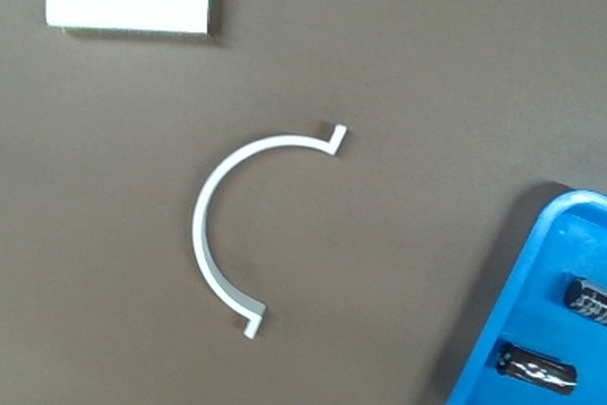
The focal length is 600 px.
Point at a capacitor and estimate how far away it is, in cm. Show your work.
Position in the image: (539, 368)
Endpoints: (495, 354), (576, 382)
Size in the image = √((576 − 495)² + (382 − 354)²) = 86 px
Actual size ≈ 7.0 cm
Depth = focal length × actual size / size in the image = 600 × 7.0 / 86 = 48.8 cm
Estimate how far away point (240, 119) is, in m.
0.519
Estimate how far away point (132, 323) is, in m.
0.554
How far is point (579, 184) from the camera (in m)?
0.518
